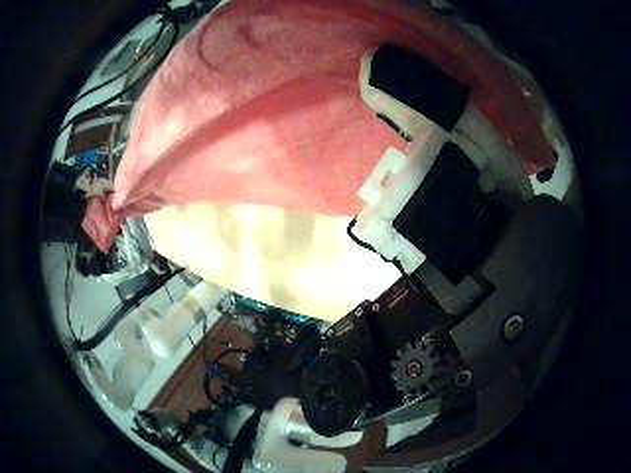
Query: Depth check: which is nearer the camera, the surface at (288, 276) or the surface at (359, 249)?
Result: the surface at (359, 249)
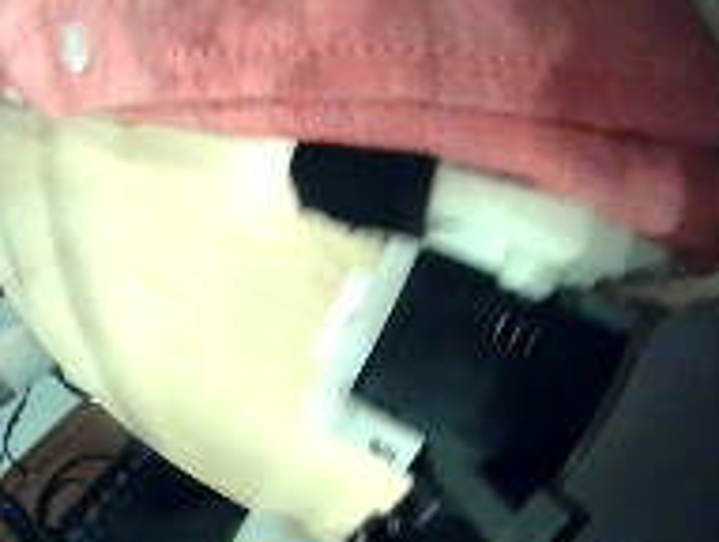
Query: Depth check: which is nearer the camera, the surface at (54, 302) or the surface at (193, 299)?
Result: the surface at (193, 299)
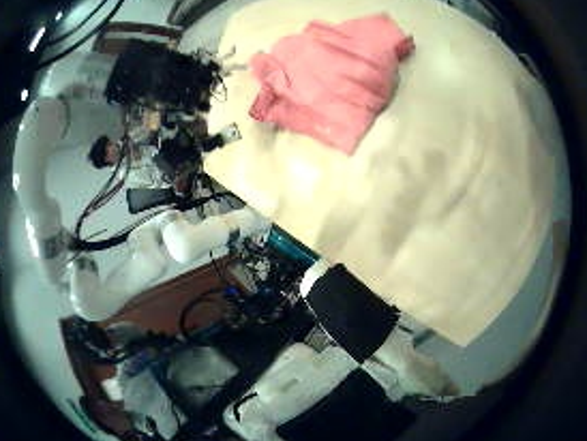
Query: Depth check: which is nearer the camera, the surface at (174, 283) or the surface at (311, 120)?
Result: the surface at (311, 120)
